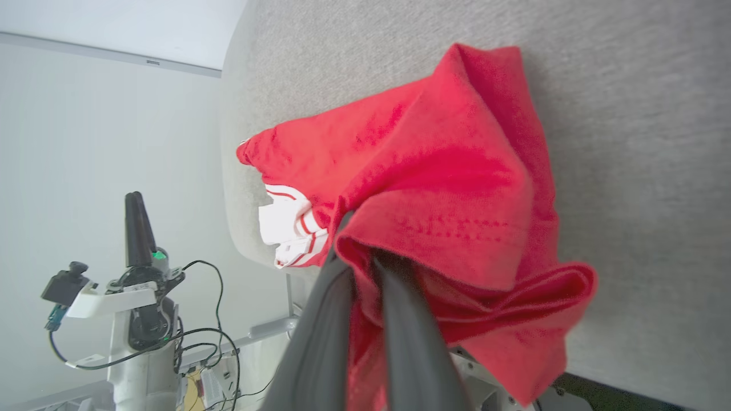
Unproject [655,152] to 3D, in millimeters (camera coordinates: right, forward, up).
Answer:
(114, 105, 19)

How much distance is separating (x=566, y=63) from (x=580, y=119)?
26mm

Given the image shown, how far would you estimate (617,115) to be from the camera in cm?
11.2

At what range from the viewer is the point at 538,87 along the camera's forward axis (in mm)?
132

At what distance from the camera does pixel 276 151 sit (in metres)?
0.31

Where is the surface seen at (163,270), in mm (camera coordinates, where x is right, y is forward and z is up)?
(-260, 359, -90)

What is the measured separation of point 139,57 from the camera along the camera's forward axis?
36.73 inches

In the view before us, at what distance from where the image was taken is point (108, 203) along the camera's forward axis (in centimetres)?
78.5

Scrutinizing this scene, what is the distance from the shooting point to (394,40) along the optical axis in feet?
0.63

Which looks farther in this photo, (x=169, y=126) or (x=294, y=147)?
(x=169, y=126)

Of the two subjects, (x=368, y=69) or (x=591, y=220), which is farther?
(x=368, y=69)

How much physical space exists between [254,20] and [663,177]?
0.51m

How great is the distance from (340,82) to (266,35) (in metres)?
0.21

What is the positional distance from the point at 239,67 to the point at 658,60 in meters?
0.54

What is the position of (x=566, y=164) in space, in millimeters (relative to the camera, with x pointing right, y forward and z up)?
(94, 128, 17)

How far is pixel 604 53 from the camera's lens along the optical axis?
112mm

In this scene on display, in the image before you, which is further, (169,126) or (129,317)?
(169,126)

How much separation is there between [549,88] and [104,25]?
1.13 m

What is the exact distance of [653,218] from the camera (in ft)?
0.35

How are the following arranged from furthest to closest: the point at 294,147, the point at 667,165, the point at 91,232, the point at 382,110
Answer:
the point at 91,232, the point at 294,147, the point at 382,110, the point at 667,165

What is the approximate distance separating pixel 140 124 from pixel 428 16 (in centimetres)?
99.0

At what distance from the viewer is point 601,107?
0.379 feet

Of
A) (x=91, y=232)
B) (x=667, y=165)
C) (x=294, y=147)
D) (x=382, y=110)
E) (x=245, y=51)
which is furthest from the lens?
(x=91, y=232)
